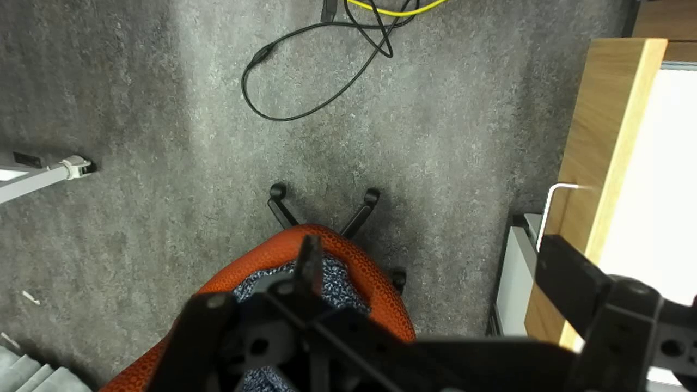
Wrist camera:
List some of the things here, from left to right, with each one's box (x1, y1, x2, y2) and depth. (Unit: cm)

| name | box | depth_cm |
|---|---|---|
| white metal stand | [0, 155, 95, 204] | 135.8 |
| orange office chair | [100, 184, 415, 392] | 95.6 |
| black cable | [241, 0, 414, 121] | 122.7 |
| wooden drawer | [525, 38, 668, 348] | 42.0 |

